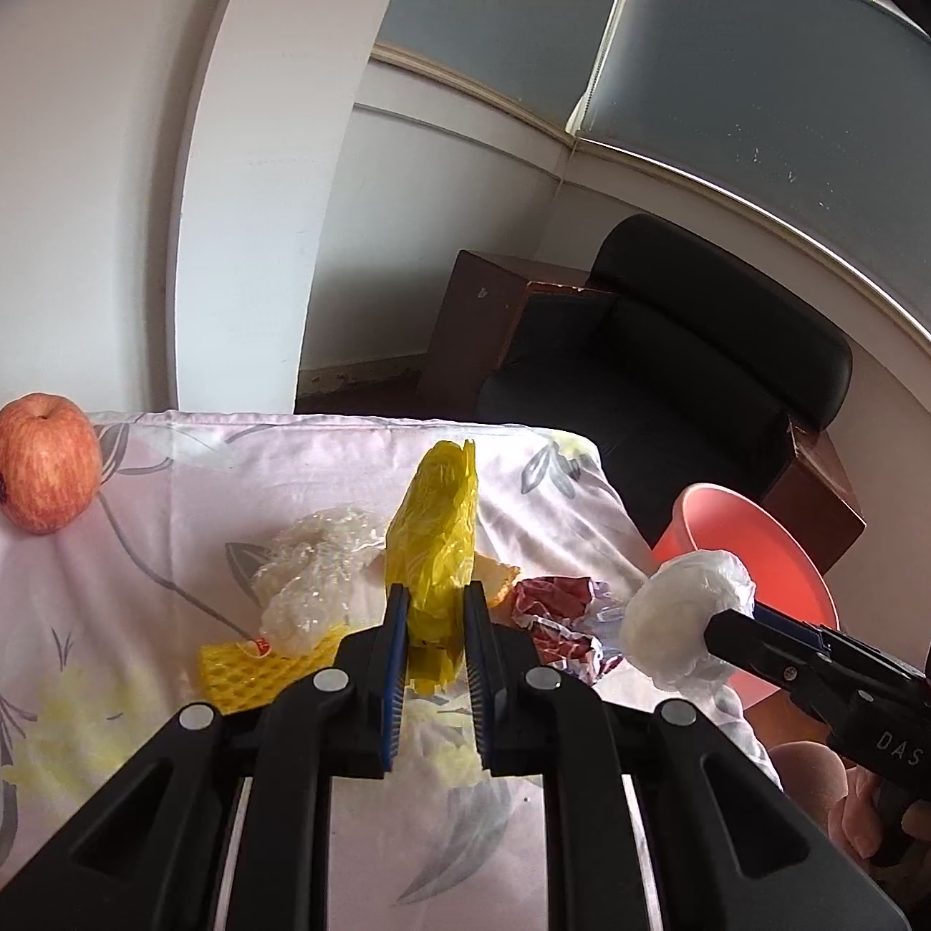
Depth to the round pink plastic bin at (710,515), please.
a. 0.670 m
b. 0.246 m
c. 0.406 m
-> c. 0.406 m
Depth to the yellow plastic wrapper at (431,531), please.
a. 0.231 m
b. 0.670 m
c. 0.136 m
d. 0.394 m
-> c. 0.136 m
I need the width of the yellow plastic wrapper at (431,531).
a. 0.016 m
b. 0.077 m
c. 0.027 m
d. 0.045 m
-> c. 0.027 m
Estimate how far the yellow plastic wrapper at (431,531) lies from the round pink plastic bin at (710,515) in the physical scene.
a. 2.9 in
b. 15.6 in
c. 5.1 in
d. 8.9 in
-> b. 15.6 in
